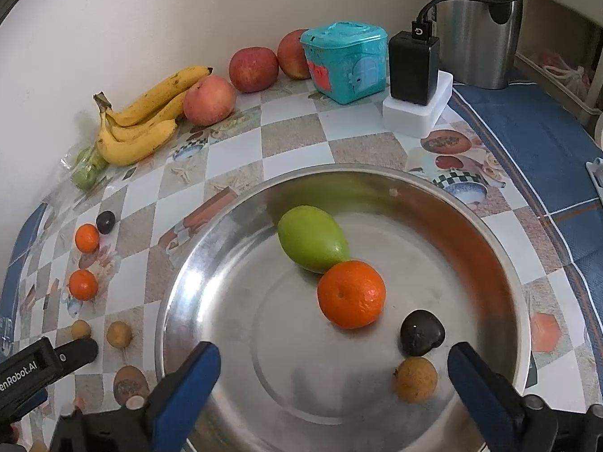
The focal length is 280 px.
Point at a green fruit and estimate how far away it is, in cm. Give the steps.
Location: (312, 238)
Opposite edges: (285, 251), (338, 225)
Size in the image = √((338 - 285)² + (251 - 225)²) = 59 px
Real size ≈ 3.9 cm
Distance from the camera = focal length × real size / size in the image = 280 × 3.9 / 59 = 18.5 cm
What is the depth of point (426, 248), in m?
0.19
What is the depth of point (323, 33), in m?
0.22
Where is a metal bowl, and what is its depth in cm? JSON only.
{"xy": [304, 432], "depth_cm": 15.0}
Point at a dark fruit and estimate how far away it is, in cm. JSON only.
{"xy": [421, 331], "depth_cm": 14.7}
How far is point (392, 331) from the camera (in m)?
0.17
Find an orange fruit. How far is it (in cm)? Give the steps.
Location: (351, 290)
Opposite edges: (318, 301), (385, 288)
Size in the image = √((385 - 318)² + (301 - 288)²) = 68 px
Real size ≈ 3.9 cm
Distance from the camera = focal length × real size / size in the image = 280 × 3.9 / 68 = 16.1 cm
